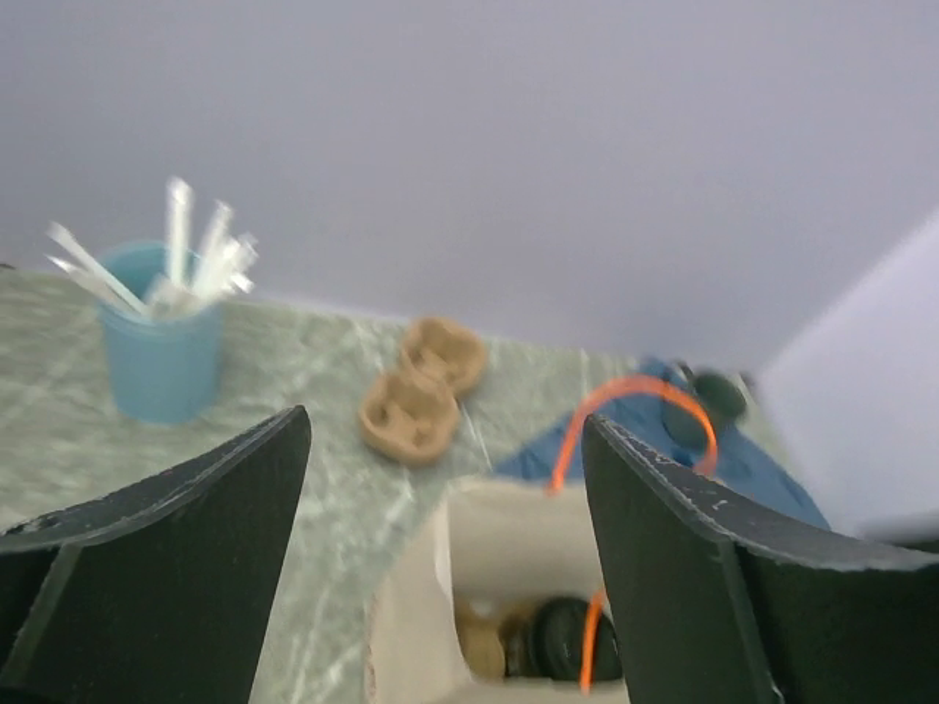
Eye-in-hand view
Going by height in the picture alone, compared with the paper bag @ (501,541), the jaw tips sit higher.
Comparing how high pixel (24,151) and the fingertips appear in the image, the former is higher.
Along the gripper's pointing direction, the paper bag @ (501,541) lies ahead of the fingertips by 9.6 centimeters.
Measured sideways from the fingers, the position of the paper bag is 3.1 centimeters to the right.
